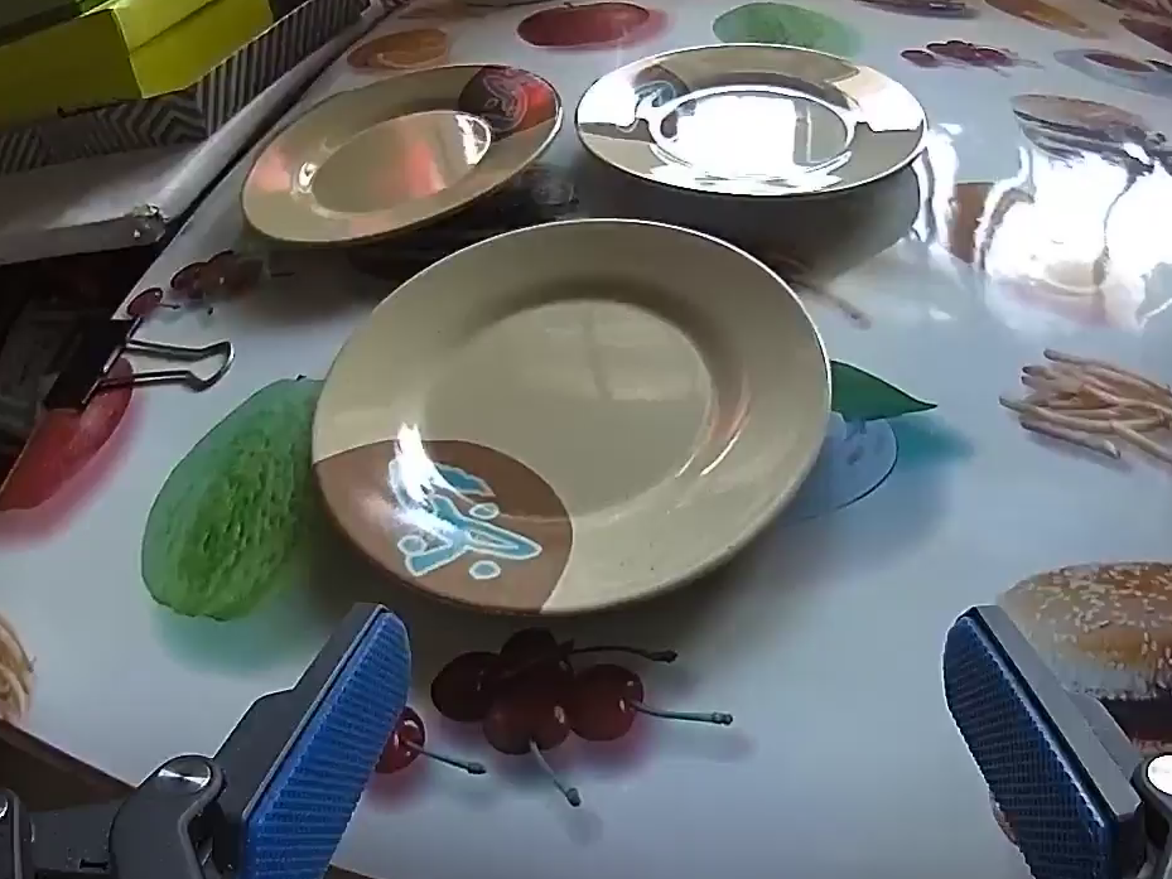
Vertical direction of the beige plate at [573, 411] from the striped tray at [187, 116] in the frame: down
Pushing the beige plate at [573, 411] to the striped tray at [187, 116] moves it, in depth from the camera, farther
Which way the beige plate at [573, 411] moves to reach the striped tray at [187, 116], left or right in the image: left.
